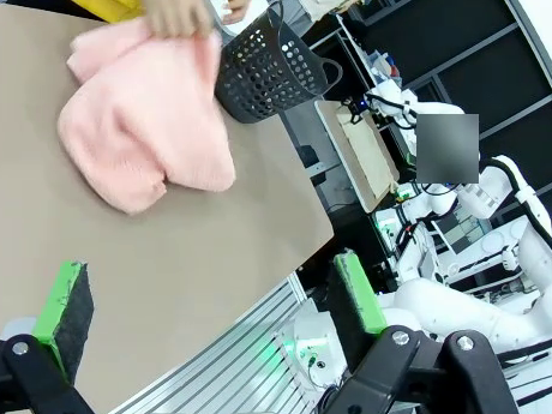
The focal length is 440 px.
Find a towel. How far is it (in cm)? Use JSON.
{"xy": [151, 112], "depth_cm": 62.1}
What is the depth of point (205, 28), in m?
0.643
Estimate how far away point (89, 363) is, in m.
0.456
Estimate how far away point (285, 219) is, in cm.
100.1
